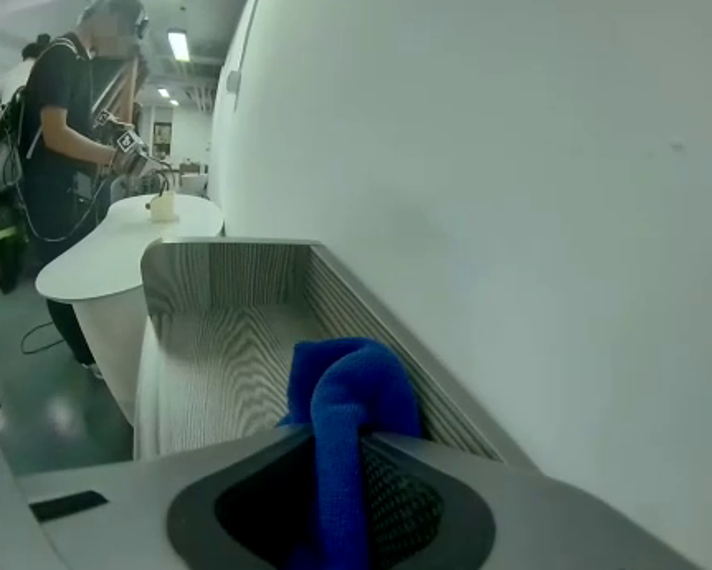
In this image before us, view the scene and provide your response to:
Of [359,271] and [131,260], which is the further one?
[131,260]

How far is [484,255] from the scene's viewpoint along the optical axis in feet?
0.302

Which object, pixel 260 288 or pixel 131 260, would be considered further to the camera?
pixel 131 260

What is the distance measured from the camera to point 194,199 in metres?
1.251

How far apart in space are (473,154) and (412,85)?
62mm

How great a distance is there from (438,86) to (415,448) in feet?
0.514

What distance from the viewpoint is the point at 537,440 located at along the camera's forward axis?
2.81 inches

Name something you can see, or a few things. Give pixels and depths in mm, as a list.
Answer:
- striped board [223, 364]: 134 mm
- cloth [342, 407]: 92 mm

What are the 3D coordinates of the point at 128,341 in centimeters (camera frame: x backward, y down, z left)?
(-56.7, 15.3, 67.9)

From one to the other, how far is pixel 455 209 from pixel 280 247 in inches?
5.09

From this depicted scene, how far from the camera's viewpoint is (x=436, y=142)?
10.8cm

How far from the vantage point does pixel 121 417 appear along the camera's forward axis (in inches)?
30.25

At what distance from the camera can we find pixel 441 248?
0.359ft

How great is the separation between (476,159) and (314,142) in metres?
0.177

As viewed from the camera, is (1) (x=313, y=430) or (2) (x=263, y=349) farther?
(2) (x=263, y=349)

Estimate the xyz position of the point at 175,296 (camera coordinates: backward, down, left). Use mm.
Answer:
(-158, 6, 132)

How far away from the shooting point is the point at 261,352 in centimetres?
14.9

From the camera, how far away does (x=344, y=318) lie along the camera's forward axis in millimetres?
154
